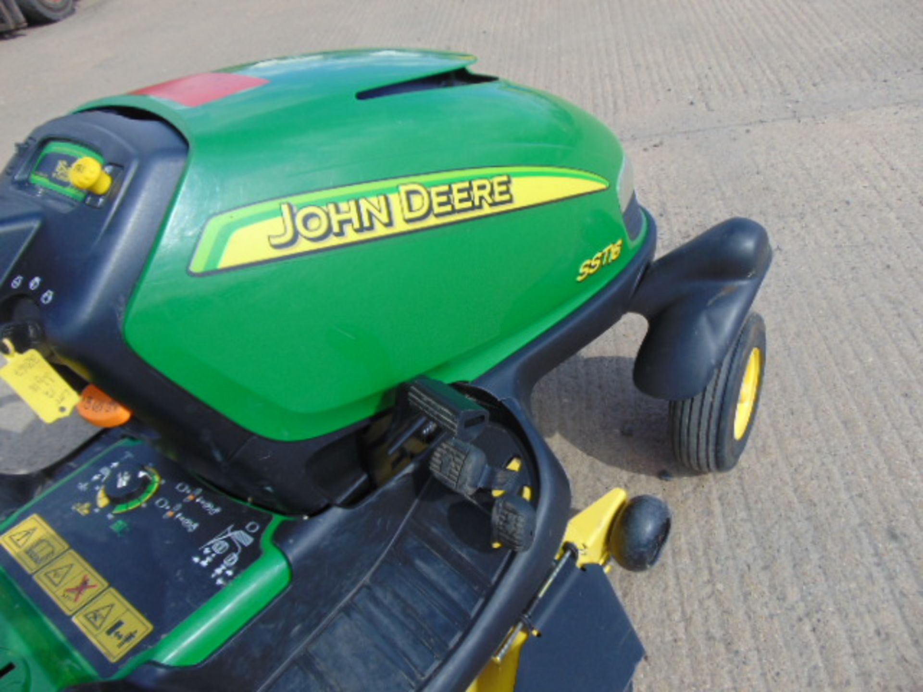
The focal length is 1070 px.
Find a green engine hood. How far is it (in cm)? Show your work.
Position in the image: (367, 230)
Edges: (137, 290), (621, 170)
Apparent span = √((621 − 137)² + (290 − 170)²) = 499 px
Physical span ≈ 74.9 cm
Depth = focal length × physical span / apparent span = 1070 × 74.9 / 499 = 160.6 cm
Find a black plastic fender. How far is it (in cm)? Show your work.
Position in the image: (697, 306)
Edges: (649, 393), (745, 219)
Apparent span = √((745 − 649)² + (393 − 219)²) = 199 px
Physical span ≈ 37.0 cm
Depth = focal length × physical span / apparent span = 1070 × 37.0 / 199 = 198.9 cm
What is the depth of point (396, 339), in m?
1.651
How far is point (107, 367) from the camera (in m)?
1.442
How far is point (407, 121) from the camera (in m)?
1.651
